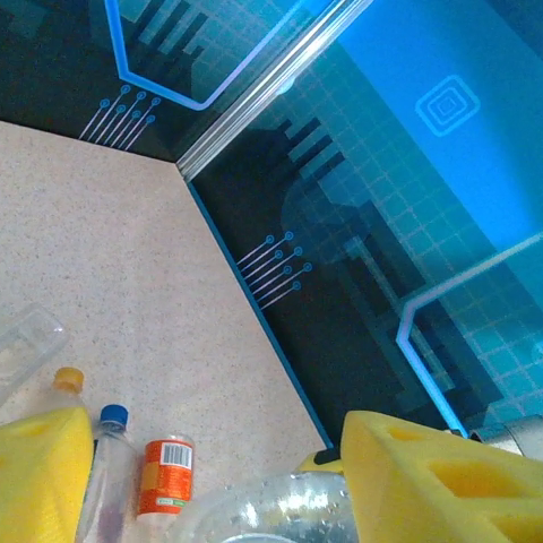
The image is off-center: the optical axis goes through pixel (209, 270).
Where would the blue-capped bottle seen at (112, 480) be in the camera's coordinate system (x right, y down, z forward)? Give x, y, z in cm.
(-9.4, 20.3, 42.5)
